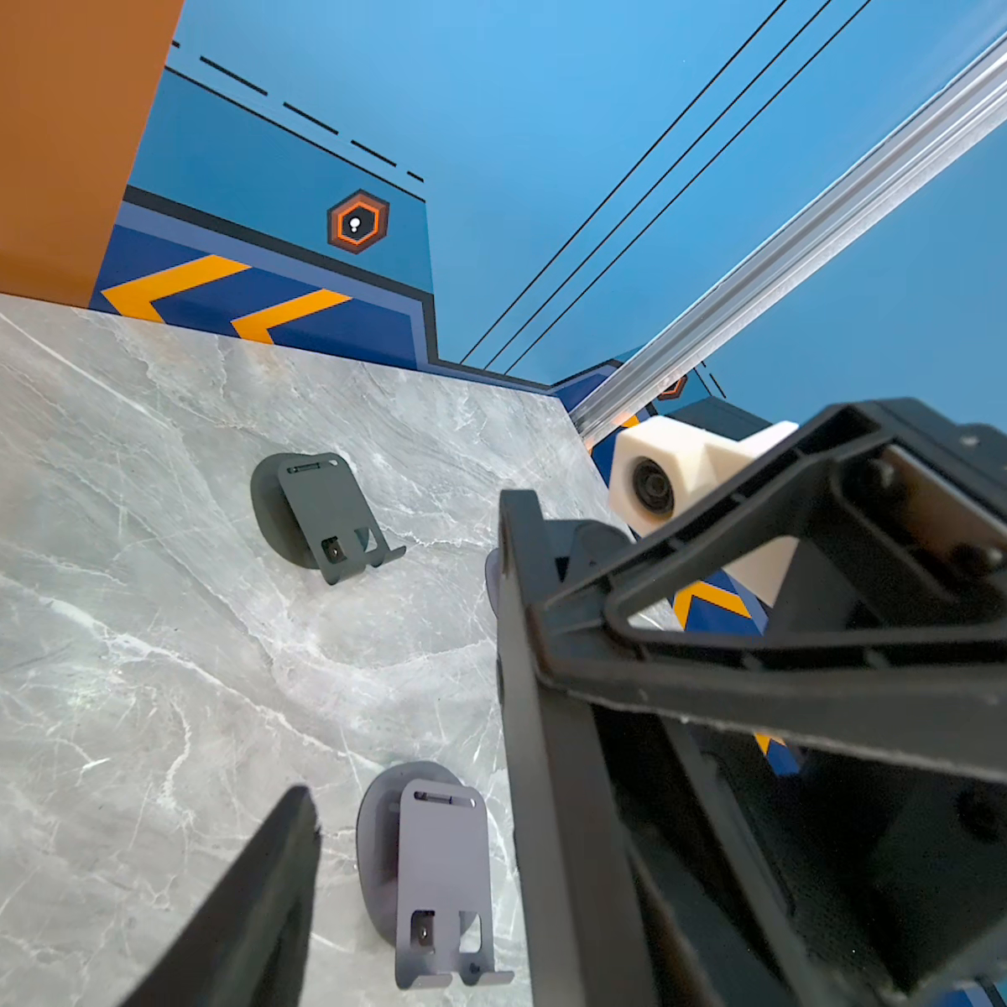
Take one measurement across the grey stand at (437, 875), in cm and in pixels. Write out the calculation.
Actual span: about 6.6 cm
Edge pixels: (362, 888), (488, 867)
Apparent span = sqrt((488 - 362)^2 + (888 - 867)^2) = 128 px
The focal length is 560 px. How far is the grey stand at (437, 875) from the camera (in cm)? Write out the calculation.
Depth = focal length * actual span / apparent span = 560 * 6.6 / 128 = 28.9 cm
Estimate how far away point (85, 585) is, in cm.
26.3
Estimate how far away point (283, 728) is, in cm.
28.8
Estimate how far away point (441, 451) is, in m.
0.498
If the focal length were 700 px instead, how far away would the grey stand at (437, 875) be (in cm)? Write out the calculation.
Depth = focal length * actual span / apparent span = 700 * 6.6 / 128 = 36.1 cm
